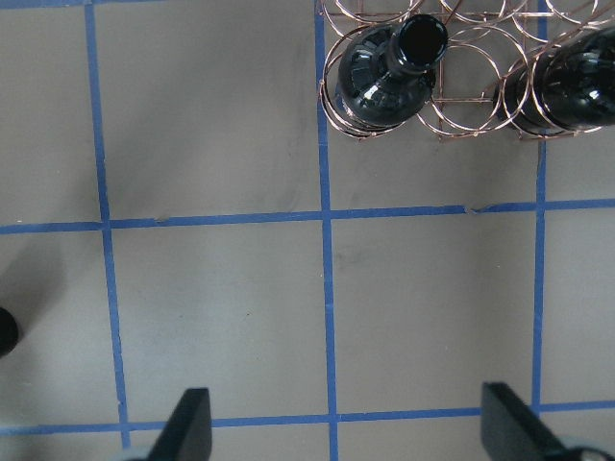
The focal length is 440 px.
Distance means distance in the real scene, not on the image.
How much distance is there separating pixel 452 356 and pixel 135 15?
0.511 meters

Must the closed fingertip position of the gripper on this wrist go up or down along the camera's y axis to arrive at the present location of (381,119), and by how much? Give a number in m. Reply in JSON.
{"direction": "up", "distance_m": 0.139}

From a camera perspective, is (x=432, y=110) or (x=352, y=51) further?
(x=432, y=110)

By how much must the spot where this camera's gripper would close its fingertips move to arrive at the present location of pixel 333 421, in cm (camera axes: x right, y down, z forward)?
(1.3, 16.7, 36.0)

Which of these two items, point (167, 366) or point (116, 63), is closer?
point (116, 63)

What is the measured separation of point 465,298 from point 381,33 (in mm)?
316

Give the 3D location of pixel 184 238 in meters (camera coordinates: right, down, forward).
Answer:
(-0.143, 0.012, 0.494)

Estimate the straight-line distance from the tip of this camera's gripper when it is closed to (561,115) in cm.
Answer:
31.2

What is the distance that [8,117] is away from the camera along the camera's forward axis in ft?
1.569

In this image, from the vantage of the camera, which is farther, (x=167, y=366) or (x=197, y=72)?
(x=167, y=366)

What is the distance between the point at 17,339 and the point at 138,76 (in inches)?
12.98

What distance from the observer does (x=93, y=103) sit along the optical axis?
47.7cm

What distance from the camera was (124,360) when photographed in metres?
0.511

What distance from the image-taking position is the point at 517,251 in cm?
49.7

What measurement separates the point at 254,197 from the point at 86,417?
0.326 meters

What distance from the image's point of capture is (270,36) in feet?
1.541

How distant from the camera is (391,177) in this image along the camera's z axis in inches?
19.18

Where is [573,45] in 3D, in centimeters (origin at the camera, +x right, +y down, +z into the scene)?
(20.0, -14.0, 34.0)

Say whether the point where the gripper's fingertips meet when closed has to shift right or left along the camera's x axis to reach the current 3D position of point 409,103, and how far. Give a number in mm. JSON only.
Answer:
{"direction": "right", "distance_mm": 57}

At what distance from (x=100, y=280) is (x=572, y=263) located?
1.744 feet

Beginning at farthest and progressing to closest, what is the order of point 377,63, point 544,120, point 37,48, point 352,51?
point 37,48
point 544,120
point 352,51
point 377,63

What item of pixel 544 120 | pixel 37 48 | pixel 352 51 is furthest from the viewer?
pixel 37 48

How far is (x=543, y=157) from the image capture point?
48.5 centimetres

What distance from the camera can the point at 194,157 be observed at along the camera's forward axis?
0.484 meters

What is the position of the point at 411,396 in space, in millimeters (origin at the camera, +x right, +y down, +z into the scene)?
(115, 196, 517)

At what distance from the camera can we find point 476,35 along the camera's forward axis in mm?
469
